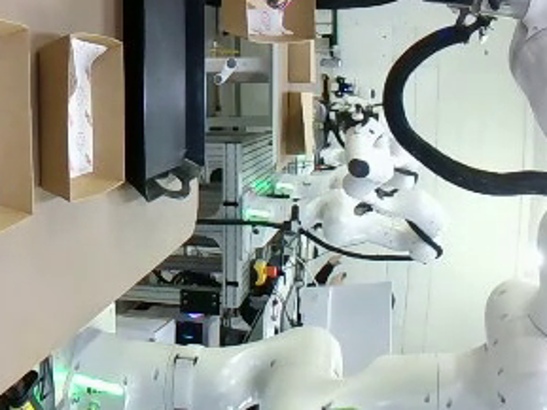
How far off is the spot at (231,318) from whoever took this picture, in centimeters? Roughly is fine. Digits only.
266

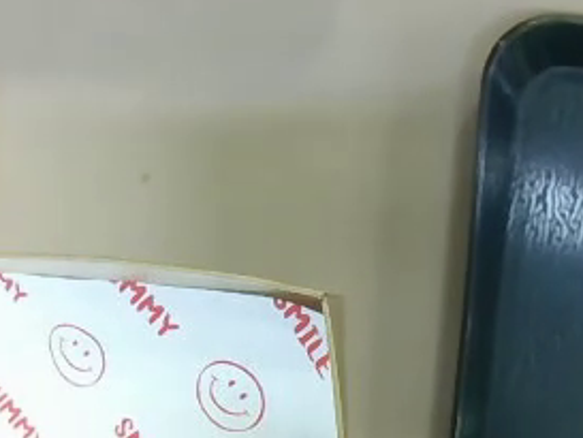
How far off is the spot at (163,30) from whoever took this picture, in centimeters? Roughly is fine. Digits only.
34

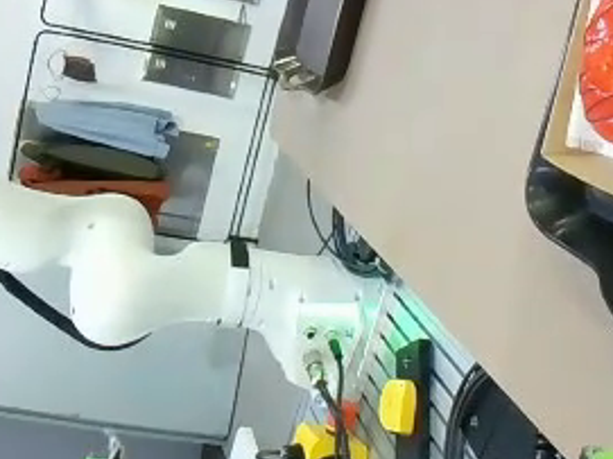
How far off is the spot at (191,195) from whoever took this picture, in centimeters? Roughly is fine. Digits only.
467

